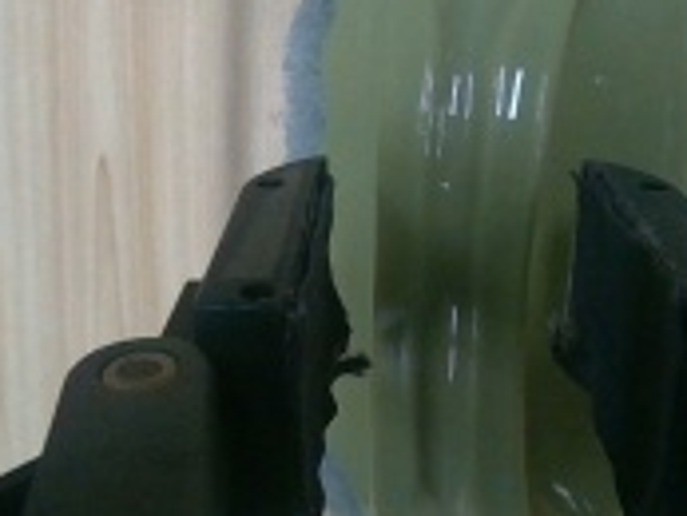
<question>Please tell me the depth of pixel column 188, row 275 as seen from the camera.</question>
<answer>Roughly 0.23 m</answer>
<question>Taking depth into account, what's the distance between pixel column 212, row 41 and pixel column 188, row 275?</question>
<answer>Roughly 0.06 m</answer>
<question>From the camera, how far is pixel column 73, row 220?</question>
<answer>Roughly 0.25 m</answer>
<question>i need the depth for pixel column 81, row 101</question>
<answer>Roughly 0.24 m</answer>
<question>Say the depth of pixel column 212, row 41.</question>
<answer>Roughly 0.21 m</answer>
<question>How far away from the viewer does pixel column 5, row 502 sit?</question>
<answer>Roughly 0.07 m</answer>
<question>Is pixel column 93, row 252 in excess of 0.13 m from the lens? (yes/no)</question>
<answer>Yes</answer>
